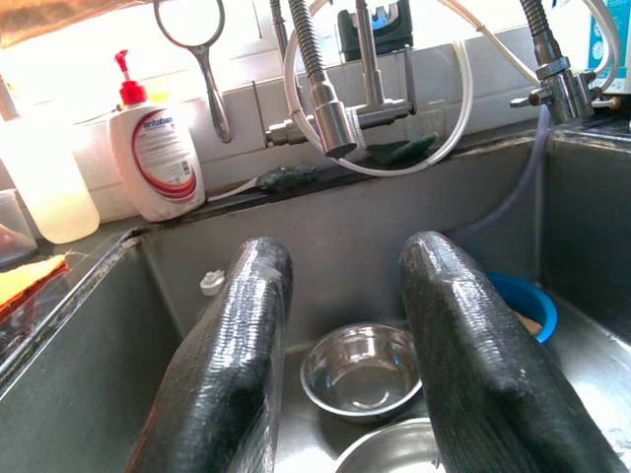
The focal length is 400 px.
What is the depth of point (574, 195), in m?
0.451
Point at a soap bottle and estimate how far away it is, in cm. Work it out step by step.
Pixel: (156, 148)
Edges: (111, 145), (187, 123)
Apparent size = sqrt((187 - 111)**2 + (145 - 123)**2) = 79 px
Real size ~ 8.9 cm
Depth = focal length * real size / apparent size = 400 * 8.9 / 79 = 45.1 cm
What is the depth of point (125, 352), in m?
0.374
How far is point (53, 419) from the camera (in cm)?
26.8
